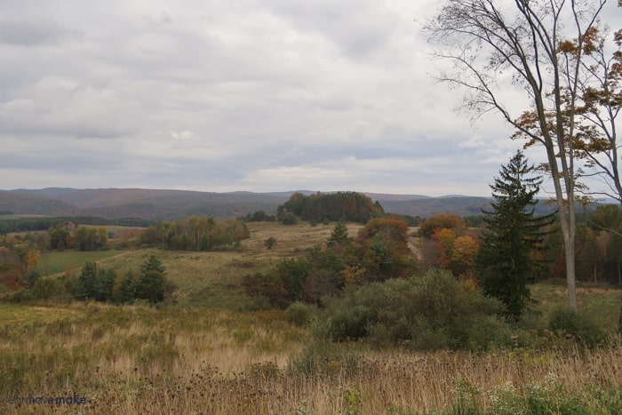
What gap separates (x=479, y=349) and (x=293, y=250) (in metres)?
66.6

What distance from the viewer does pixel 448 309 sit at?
10.8 metres

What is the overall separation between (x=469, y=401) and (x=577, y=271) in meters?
69.6

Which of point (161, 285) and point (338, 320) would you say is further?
point (161, 285)

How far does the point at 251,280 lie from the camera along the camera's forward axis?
159 ft

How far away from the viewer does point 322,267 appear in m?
47.4

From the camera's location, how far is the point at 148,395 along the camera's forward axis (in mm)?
4766

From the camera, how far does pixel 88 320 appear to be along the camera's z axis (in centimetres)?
1454

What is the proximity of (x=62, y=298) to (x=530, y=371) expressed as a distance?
33.2 metres

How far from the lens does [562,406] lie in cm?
361

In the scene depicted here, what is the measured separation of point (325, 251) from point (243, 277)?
11102 millimetres

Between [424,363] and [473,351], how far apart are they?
3691 mm

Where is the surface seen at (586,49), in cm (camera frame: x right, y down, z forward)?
(907, -520, 1273)

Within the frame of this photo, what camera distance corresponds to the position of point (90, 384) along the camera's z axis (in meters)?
6.28

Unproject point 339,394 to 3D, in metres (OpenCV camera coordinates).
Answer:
(0.33, 2.15, 4.46)

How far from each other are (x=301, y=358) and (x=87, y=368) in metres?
3.92

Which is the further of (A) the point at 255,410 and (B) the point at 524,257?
(B) the point at 524,257

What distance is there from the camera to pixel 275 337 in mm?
12406

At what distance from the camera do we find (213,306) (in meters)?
45.8

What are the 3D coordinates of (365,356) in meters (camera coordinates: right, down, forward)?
(0.99, 2.70, 7.00)

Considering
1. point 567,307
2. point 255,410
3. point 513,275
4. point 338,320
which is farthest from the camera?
point 513,275

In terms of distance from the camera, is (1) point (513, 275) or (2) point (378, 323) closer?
(2) point (378, 323)

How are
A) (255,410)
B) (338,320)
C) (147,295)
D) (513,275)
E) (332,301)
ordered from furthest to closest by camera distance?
1. (147,295)
2. (513,275)
3. (332,301)
4. (338,320)
5. (255,410)
